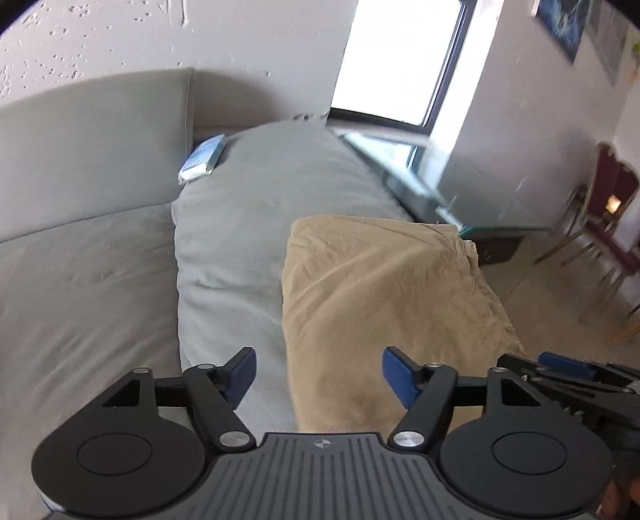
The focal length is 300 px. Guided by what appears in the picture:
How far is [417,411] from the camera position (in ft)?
0.24

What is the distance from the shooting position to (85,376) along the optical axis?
0.22 meters

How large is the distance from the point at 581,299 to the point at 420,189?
1.21 meters

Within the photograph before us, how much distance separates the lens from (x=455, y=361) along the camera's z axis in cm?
18.2

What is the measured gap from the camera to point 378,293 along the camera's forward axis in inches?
8.58

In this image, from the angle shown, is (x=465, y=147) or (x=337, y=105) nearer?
(x=337, y=105)

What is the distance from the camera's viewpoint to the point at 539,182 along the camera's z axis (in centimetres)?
124.7

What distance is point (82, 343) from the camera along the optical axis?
240 millimetres

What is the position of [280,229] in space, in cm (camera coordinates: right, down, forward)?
(-4.8, -5.8, 32.2)

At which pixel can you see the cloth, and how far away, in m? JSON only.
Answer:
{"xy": [384, 288], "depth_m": 0.220}

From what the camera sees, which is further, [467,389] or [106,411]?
[467,389]

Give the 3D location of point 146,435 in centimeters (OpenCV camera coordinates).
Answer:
(-4.2, 3.6, 5.5)

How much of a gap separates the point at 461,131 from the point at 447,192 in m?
0.45

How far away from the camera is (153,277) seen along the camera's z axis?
1.097 feet

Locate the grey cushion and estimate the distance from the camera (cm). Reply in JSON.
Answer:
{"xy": [240, 224], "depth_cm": 34.1}

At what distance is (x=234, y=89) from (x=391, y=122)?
559 millimetres

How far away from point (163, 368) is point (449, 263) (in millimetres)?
283

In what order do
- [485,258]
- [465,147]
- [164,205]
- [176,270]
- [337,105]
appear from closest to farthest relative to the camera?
1. [176,270]
2. [164,205]
3. [485,258]
4. [337,105]
5. [465,147]

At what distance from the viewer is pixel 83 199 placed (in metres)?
0.38

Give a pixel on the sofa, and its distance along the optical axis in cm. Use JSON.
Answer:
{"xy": [80, 260], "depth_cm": 31.7}

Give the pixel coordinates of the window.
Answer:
(396, 60)
